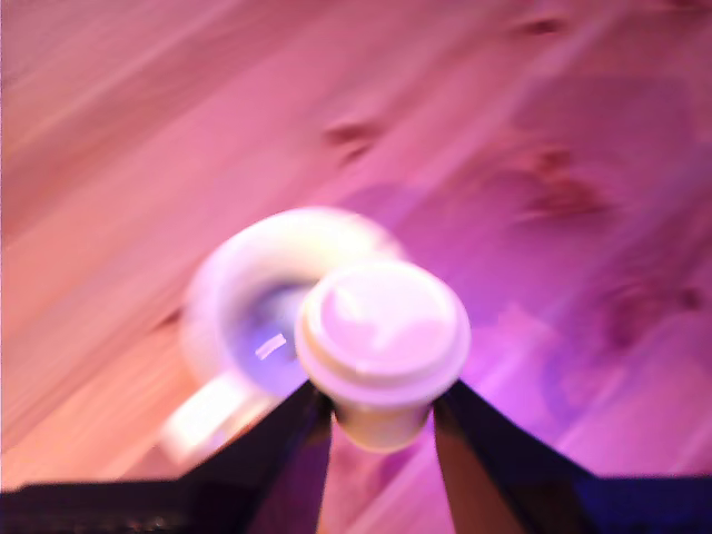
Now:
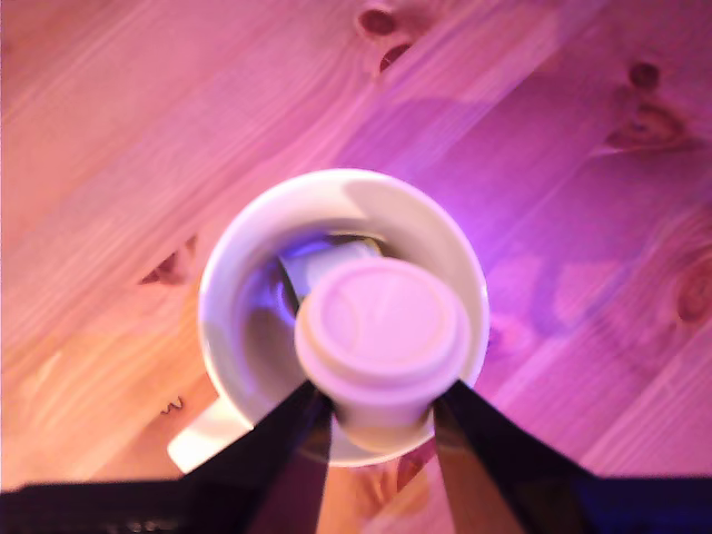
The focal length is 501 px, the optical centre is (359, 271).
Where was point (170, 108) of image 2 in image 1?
[181, 199]
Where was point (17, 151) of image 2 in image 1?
[60, 235]
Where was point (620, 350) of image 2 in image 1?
[558, 376]
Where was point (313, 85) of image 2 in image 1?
[292, 177]
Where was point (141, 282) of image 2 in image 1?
[150, 332]
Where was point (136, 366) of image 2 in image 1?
[142, 401]
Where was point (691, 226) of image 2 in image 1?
[607, 271]
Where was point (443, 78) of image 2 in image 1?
[393, 168]
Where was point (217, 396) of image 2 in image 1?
hidden
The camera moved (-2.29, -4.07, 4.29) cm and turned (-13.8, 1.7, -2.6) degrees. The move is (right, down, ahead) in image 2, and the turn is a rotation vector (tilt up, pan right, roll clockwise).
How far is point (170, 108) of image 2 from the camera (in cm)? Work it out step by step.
In image 1: (181, 199)
Lens distortion: small
Without the rotation = (181, 199) rotated by (13.8, -1.7, 2.6) degrees = (157, 58)
Shift in y = 58 − 108 = -50 px
Pixels from centre = 58 − 271 = -213 px
Depth = (focal length × move down − pixels from centre × move ahead) / shift = (501 × (-4.07) − (-213) × 4.29) / (-50) = (-2039.07 − (-913.77)) / (-50) = -1125.3 / (-50) = 22.5 cm
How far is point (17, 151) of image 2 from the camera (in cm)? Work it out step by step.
In image 1: (60, 235)
Lens distortion: small
Without the rotation = (60, 235) rotated by (13.8, -1.7, 2.6) degrees = (28, 92)
Shift in y = 92 − 151 = -59 px
Pixels from centre = 92 − 271 = -179 px
Depth = (focal length × move down − pixels from centre × move ahead) / shift = (501 × (-4.07) − (-179) × 4.29) / (-59) = (-2039.07 − (-767.91)) / (-59) = -1271.16 / (-59) = 21.5 cm
